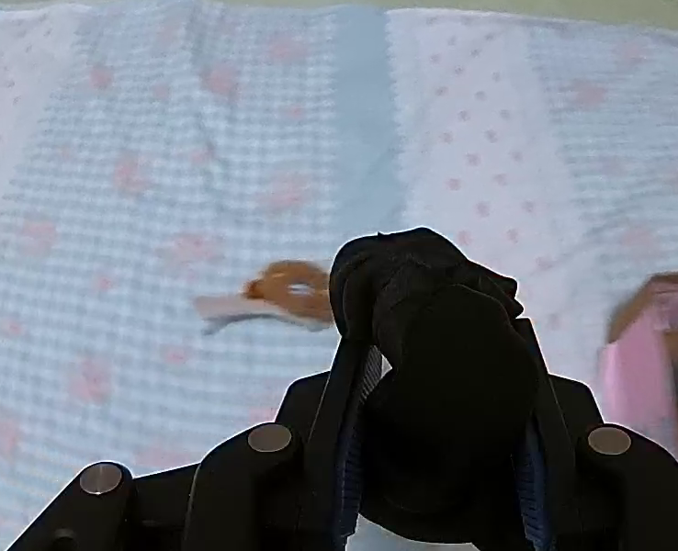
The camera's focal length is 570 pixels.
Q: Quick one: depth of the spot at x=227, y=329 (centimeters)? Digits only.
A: 48.7
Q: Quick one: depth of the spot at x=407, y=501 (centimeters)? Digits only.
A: 9.4
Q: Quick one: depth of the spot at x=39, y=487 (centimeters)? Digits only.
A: 41.1
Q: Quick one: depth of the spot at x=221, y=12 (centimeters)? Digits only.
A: 64.5
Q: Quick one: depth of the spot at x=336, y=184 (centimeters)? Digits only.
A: 55.5
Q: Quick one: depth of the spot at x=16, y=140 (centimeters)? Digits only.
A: 56.9
